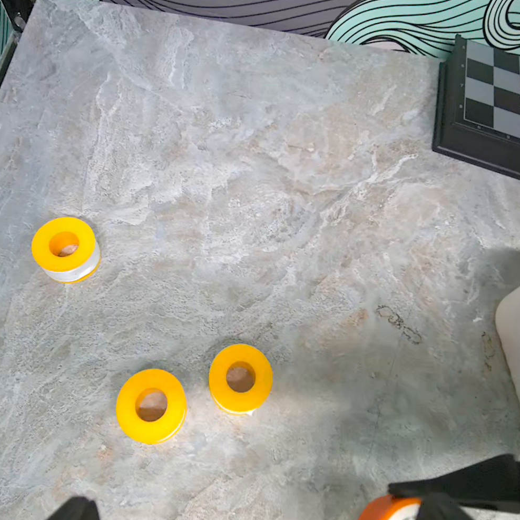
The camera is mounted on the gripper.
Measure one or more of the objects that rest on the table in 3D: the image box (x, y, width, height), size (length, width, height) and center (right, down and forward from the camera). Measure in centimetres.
1. yellow tape roll: [209, 344, 64, 70], [5.5, 5.4, 2.4], [-1.9, 11.1, 32.7] cm
2. yellow tape roll: [32, 217, 69, 66], [6.0, 5.8, 2.7], [-19.8, -0.4, 37.1] cm

